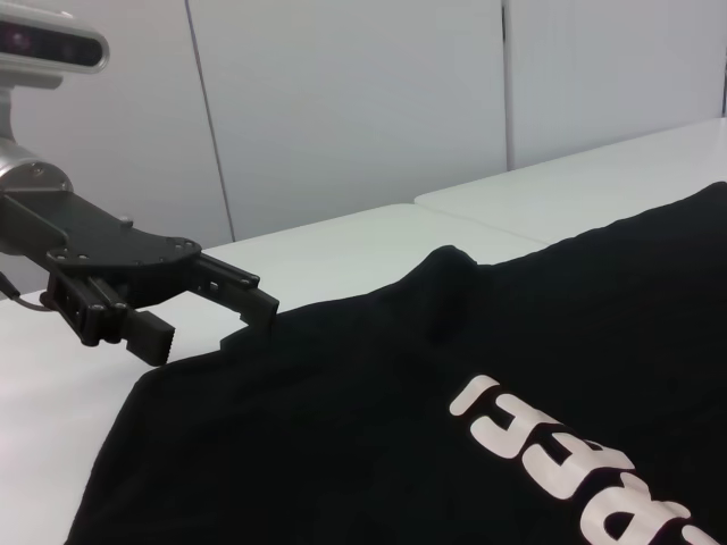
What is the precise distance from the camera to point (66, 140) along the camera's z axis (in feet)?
2.478

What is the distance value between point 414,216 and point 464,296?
31.4 centimetres

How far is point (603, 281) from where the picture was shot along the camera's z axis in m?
0.556

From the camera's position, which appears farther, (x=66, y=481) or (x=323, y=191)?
(x=323, y=191)

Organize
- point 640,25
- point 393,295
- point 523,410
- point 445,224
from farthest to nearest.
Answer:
1. point 640,25
2. point 445,224
3. point 393,295
4. point 523,410

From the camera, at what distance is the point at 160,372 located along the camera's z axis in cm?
48.0

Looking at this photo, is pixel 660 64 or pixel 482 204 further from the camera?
pixel 660 64

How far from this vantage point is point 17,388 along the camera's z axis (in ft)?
1.679

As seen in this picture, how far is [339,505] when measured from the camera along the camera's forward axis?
0.329 metres

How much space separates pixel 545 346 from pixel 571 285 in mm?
115

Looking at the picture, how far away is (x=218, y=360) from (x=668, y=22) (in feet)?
3.007

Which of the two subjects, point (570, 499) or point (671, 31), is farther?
point (671, 31)

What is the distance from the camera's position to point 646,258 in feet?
1.943

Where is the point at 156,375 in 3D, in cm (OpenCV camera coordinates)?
(-14.9, 7.0, 47.9)

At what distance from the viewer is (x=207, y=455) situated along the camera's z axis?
378 mm

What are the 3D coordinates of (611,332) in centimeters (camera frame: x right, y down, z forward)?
(16.3, 3.9, 46.9)

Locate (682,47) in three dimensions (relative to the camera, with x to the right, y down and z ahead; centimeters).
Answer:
(48.6, -35.5, 108.5)

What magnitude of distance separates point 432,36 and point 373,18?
0.088 m

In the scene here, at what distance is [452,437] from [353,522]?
7.9 cm

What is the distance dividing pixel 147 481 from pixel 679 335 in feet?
1.114

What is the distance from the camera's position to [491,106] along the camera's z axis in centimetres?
97.6

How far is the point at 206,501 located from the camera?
0.343 meters

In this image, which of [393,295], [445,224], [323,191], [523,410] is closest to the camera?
[523,410]
